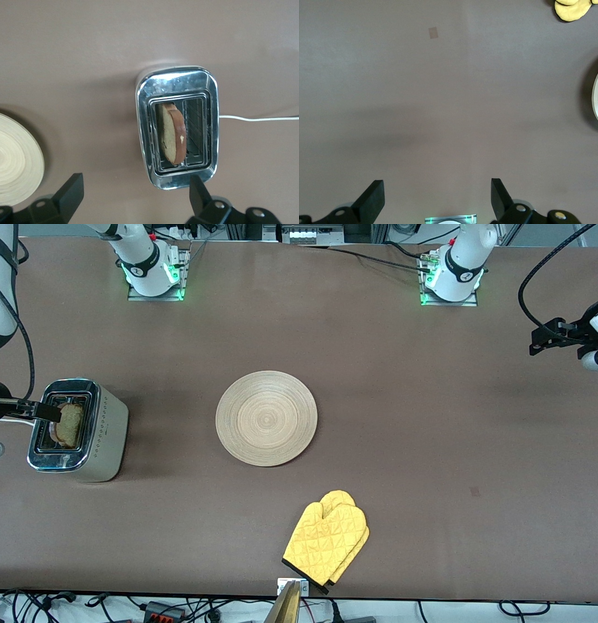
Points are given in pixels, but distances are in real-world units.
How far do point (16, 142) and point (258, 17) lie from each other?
0.73 m

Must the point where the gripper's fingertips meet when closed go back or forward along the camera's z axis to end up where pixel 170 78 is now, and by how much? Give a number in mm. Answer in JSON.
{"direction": "forward", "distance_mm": 151}

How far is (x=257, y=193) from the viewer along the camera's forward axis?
2.063 feet

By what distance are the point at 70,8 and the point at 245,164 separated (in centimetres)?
67.9

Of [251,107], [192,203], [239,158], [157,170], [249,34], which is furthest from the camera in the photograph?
[239,158]

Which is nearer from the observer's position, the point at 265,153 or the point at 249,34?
the point at 249,34

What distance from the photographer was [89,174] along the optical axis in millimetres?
556

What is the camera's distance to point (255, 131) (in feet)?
1.84

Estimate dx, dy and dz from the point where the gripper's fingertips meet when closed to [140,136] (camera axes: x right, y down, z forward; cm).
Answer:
(-1.0, -1.4, 18.4)

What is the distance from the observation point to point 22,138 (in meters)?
0.49

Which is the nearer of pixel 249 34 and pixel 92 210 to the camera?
pixel 249 34

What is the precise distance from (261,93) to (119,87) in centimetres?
41.2

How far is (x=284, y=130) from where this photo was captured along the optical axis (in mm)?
569

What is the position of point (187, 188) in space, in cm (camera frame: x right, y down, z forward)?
(12.3, 25.2, 60.1)

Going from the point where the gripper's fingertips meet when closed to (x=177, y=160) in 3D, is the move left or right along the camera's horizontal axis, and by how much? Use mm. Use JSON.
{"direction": "right", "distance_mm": 57}

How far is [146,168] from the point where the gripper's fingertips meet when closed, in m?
0.21

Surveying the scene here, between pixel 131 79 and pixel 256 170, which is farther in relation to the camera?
pixel 256 170

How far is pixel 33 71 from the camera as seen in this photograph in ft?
1.51

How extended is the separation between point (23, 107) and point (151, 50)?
1.236 feet

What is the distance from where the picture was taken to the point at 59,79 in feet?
1.55

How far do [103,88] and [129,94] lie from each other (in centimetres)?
7.1

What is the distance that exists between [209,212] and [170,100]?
23.8 centimetres

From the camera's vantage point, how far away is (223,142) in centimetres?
56.4

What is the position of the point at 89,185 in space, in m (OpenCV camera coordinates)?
(-0.194, 0.230, 0.566)

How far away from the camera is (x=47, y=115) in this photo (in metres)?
0.50

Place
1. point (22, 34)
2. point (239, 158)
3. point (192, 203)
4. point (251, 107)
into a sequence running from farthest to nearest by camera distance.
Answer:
1. point (239, 158)
2. point (251, 107)
3. point (22, 34)
4. point (192, 203)

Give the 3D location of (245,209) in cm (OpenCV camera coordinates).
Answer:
(34.0, 34.8, 64.5)
